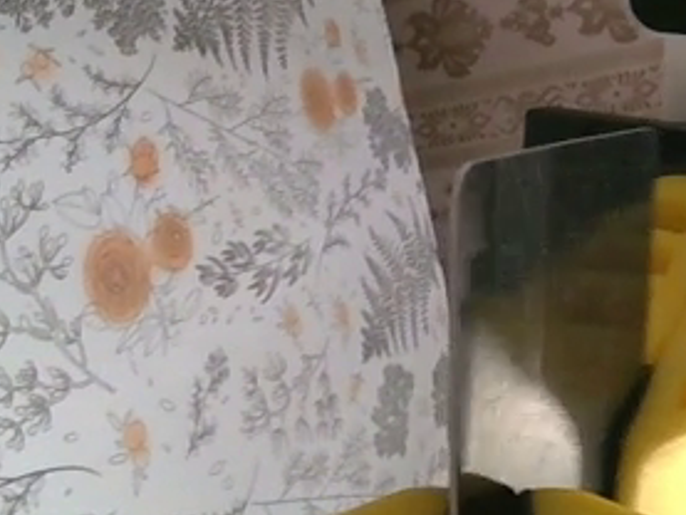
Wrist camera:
camera-to-point (211, 288) distance - 0.47 m
depth offset point (199, 281) relative to point (578, 184) - 0.37 m
farthest of point (518, 402) and point (565, 82) - point (565, 82)
closer one (point (380, 305), point (219, 360)) - point (219, 360)
Distance (point (578, 184), point (565, 82)) - 0.66 m
